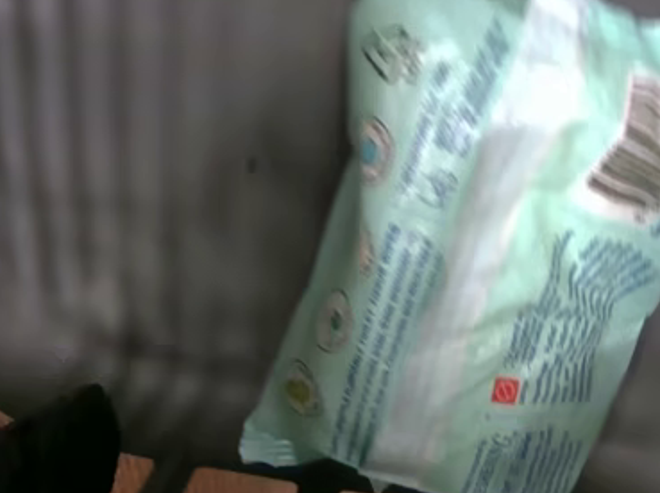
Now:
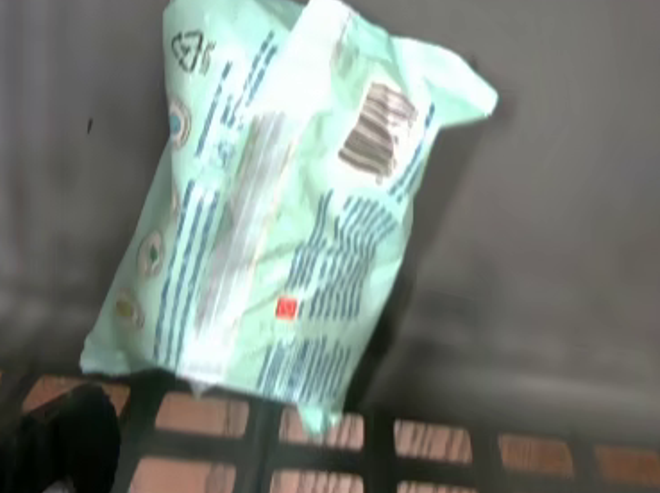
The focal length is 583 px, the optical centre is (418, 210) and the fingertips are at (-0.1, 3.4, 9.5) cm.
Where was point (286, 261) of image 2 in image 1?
[507, 329]
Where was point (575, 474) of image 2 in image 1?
out of view
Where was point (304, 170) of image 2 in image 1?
[540, 206]
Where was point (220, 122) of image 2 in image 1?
[436, 145]
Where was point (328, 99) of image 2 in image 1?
[583, 105]
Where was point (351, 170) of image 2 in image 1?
[604, 203]
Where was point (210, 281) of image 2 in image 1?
[413, 358]
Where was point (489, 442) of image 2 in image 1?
out of view
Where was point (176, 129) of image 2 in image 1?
[371, 159]
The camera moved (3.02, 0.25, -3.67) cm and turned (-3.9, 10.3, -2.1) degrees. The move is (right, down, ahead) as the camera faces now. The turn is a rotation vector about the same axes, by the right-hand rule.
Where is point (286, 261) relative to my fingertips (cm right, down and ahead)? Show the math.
In image 1: (507, 329)
Lens distortion: small
Corrected for the turn = (507, 329) rotated by (3.9, -10.3, 2.1) degrees = (397, 288)
Parallax in x = 397 - 286 = 111 px
Pixels from centre = 397 - 418 = -21 px
Depth = (focal length * move right - pixels from centre * move ahead) / parallax = (583 * 3.02 - (-21) * (-3.67)) / 111 = (1760.66 - 77.07) / 111 = 1683.59 / 111 = 15.2 cm
Right of the camera = (x - centre x) * depth / focal length = (286 - 418) * 15.2 / 583 = -3.4 cm
Down from the camera = (y - centre y) * depth / focal length = (261 - 210) * 15.2 / 583 = 1.3 cm
Offset = (right, down, depth) - fingertips = (-3.4, 1.3, 15.2) - (-0.1, 3.4, 9.5) = (-3.3, -2.1, 5.7) cm
Between the fingers? no
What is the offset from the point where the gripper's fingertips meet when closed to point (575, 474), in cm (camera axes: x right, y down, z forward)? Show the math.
In image 1: out of view, so can't triangulate
Estimated depth ≈ 20.4 cm
Right of the camera = (x - centre x) * depth / focal length = (575 - 418) * 20.4 / 583 = 5.5 cm
Down from the camera = (y - centre y) * depth / focal length = (474 - 210) * 20.4 / 583 = 9.2 cm
Offset = (right, down, depth) - fingertips = (5.5, 9.2, 20.4) - (-0.1, 3.4, 9.5) = (5.6, 5.8, 10.9) cm
Between the fingers? no
